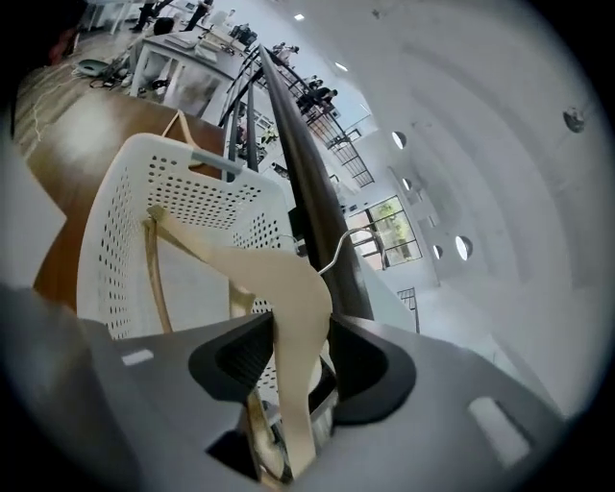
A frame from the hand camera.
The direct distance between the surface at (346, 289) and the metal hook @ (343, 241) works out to 7.9cm.
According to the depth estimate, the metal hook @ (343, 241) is 24.0cm from the camera.
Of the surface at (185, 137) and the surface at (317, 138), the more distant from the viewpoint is the surface at (317, 138).
